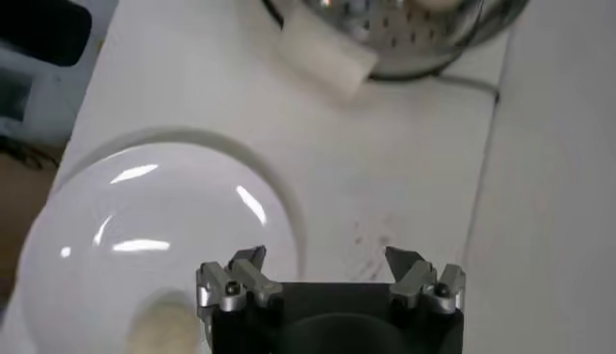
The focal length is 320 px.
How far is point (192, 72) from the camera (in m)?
0.428
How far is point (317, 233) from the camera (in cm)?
46.8
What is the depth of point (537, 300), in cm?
39.8
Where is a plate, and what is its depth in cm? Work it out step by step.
Location: (167, 206)
Edge pixels: (109, 157), (166, 293)
Size in pixels = sqrt((166 - 109)**2 + (293 - 157)**2) = 147 px
Actual size ~ 18.3 cm
Depth = focal length * actual size / size in pixels = 320 * 18.3 / 147 = 39.8 cm
